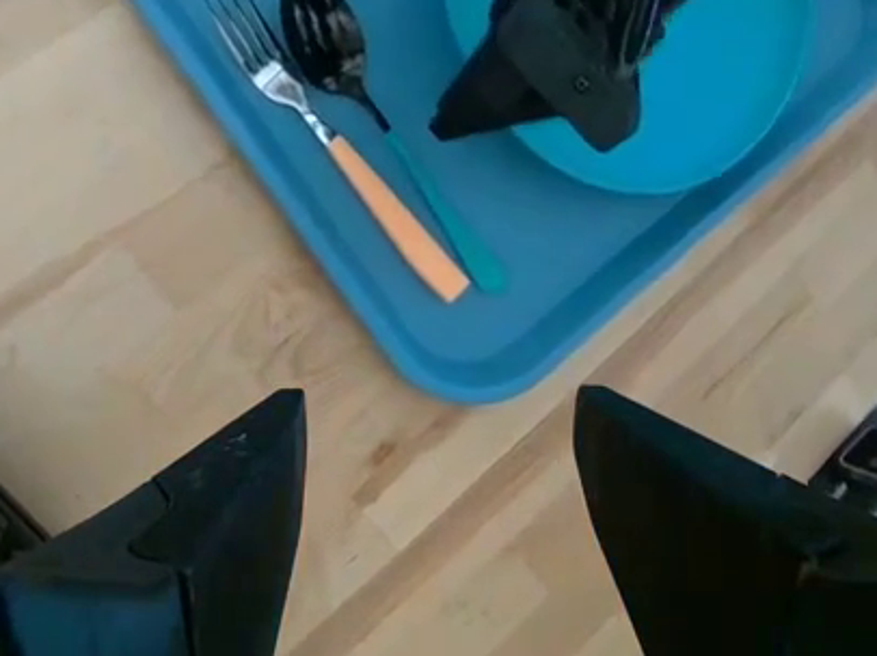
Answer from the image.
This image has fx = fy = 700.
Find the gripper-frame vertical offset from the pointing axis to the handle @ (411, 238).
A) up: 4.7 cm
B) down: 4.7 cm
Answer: B
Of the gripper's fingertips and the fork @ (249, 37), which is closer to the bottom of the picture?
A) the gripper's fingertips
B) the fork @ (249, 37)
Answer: A
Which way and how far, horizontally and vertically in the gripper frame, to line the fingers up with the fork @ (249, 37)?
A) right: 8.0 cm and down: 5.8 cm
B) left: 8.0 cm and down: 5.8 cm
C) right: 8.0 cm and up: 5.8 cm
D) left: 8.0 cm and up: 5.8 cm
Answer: D
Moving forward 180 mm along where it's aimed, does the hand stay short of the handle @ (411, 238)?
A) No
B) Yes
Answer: B
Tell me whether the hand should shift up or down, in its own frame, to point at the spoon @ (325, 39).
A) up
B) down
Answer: A
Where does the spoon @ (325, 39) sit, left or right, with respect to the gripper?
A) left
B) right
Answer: A
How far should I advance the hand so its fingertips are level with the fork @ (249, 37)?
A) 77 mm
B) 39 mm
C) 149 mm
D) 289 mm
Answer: D
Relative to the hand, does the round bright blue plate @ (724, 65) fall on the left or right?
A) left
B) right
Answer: B
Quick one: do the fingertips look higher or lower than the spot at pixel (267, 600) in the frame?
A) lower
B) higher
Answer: B
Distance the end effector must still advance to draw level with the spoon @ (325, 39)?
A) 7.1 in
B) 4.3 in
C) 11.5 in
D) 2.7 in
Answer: C
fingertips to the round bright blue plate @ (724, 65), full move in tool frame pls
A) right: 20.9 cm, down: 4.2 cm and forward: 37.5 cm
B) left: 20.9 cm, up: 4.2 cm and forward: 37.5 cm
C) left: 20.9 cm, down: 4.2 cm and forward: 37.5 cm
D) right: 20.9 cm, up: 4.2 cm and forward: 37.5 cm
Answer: D
